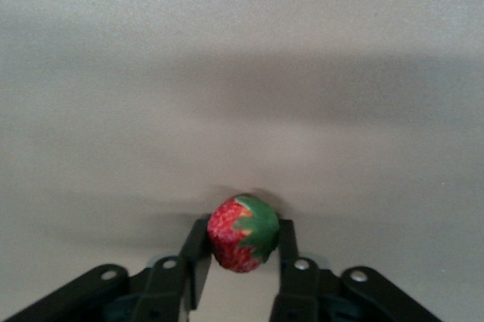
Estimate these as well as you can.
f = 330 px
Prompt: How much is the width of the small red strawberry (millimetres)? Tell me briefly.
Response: Measured across, the small red strawberry comes to 30mm.

